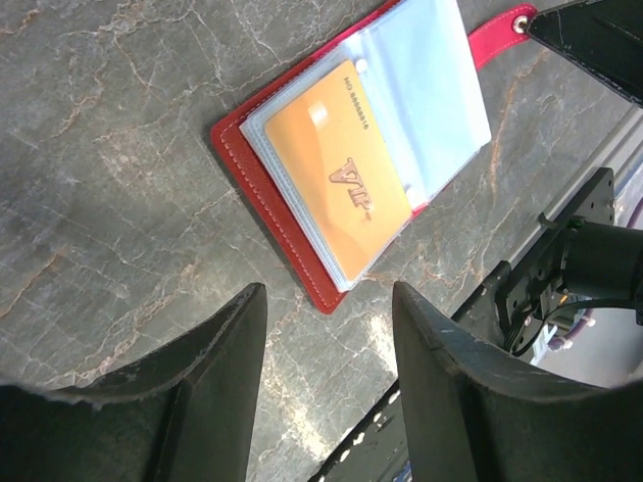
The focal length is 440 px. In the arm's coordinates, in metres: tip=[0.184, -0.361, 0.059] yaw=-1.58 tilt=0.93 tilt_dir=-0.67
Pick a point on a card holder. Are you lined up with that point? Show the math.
Card holder: pixel (274, 208)
Spot straight below the gripper: (251, 264)
Gap right in the picture ≈ 0.008 m
Gap up in the picture ≈ 0.024 m
Picture right, in the arm's axes = (cos(yaw), sin(yaw)) = (cos(-1.58), sin(-1.58)) = (-0.009, -1.000)
Picture up, in the arm's axes = (-sin(yaw), cos(yaw)) = (1.000, -0.009)
Move = gap right * picture right + gap up * picture up = 0.008 * (-0.009, -1.000) + 0.024 * (1.000, -0.009) = (0.024, -0.008) m
New position = tip + move = (0.184, -0.361) + (0.024, -0.008) = (0.208, -0.369) m
Distance to move = sqrt(0.024^2 + (-0.008)^2) = 0.025 m
Lined up (within 0.02 m)? 0.025 >= 0.02, so no
